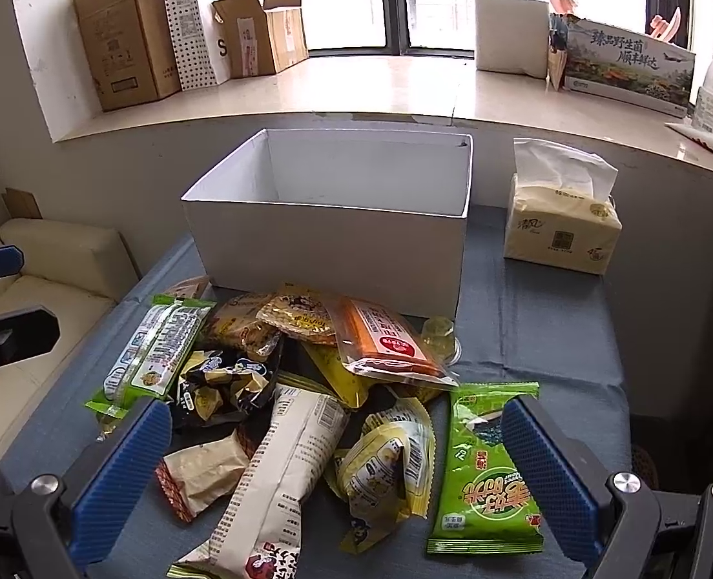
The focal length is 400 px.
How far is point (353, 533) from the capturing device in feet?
0.727

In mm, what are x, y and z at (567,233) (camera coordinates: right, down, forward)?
(240, -62, 403)

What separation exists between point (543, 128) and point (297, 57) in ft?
2.319

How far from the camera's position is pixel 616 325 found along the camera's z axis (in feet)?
1.988

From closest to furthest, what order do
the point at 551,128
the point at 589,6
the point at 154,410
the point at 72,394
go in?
the point at 154,410 < the point at 72,394 < the point at 551,128 < the point at 589,6

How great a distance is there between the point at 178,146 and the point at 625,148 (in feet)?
2.380

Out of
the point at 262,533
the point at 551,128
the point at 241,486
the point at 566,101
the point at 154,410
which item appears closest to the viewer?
the point at 154,410

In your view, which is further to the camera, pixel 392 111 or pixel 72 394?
pixel 392 111

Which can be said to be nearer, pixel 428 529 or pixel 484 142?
pixel 428 529

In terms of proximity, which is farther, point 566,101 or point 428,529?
point 566,101

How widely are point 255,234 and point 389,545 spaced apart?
30.2 centimetres

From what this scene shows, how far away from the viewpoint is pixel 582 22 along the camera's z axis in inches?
21.07

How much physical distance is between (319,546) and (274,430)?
9.2 centimetres

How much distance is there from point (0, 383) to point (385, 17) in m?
1.342

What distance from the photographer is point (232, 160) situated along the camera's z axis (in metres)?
0.462

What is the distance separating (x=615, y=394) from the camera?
0.994 ft

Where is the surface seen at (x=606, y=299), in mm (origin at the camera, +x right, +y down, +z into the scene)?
(292, 12, 398)

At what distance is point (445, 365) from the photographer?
349 mm

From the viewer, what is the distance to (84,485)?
2.45 inches

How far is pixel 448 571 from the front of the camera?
216 mm

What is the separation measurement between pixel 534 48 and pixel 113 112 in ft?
3.255

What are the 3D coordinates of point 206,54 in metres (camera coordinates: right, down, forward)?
(-0.339, -0.545, 0.754)

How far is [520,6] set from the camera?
60.5 centimetres
